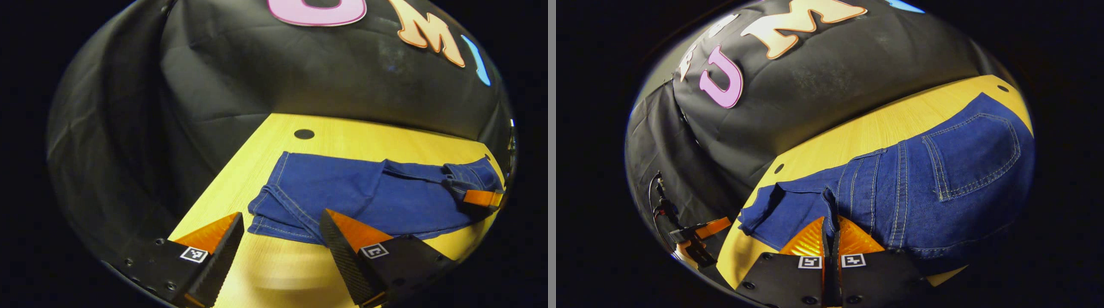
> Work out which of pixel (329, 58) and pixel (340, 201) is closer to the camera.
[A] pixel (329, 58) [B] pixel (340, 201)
B
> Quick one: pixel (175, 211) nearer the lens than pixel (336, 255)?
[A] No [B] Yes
A
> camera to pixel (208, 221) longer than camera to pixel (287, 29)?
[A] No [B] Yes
A
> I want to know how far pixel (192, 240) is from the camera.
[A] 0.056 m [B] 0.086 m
B
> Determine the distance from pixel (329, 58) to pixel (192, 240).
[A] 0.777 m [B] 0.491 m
B
